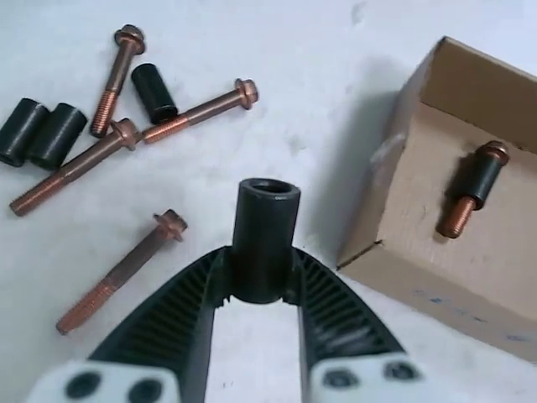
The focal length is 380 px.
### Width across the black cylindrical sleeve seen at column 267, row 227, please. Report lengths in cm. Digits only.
1.8

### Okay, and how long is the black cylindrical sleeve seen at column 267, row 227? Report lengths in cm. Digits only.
4.0

